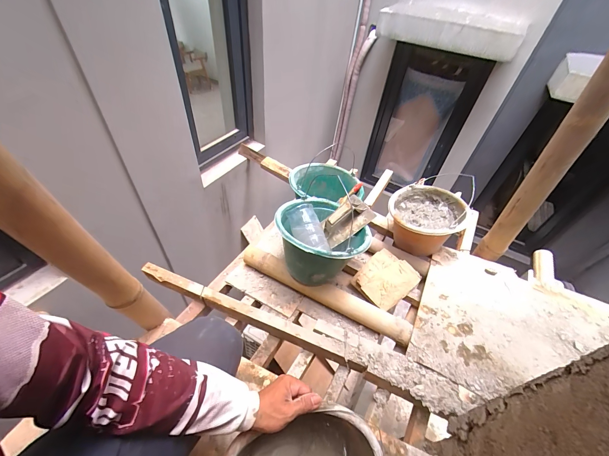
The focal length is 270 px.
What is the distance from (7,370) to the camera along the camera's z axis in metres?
0.25

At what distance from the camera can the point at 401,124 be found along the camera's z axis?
2.52 meters

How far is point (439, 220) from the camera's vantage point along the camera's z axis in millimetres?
903

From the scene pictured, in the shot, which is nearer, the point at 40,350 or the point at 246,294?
the point at 40,350

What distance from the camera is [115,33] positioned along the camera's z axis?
92.7 centimetres

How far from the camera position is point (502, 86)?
156.2cm

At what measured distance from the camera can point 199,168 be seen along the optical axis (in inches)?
48.07

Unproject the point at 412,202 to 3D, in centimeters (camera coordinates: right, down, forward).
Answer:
(37.9, -8.9, 95.2)

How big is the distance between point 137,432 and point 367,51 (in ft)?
6.53

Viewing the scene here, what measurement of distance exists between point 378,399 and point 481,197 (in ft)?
6.27

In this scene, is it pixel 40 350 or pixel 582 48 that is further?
pixel 582 48

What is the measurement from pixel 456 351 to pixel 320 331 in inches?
13.72

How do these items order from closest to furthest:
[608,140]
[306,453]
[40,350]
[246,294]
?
[40,350], [306,453], [246,294], [608,140]

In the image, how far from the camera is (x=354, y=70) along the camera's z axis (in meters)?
1.83

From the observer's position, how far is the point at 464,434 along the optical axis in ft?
1.67

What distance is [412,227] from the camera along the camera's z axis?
847 millimetres

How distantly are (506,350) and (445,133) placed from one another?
1642 mm

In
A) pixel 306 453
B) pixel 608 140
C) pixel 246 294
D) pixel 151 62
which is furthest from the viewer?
pixel 608 140

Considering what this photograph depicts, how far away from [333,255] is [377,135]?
74.19 inches

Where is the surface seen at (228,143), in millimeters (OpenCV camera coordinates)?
(-386, -431, 1376)

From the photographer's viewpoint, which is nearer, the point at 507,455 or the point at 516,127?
the point at 507,455

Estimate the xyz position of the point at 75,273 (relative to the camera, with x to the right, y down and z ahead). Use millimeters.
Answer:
(-399, 80, 473)

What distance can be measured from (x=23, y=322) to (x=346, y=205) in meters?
0.66
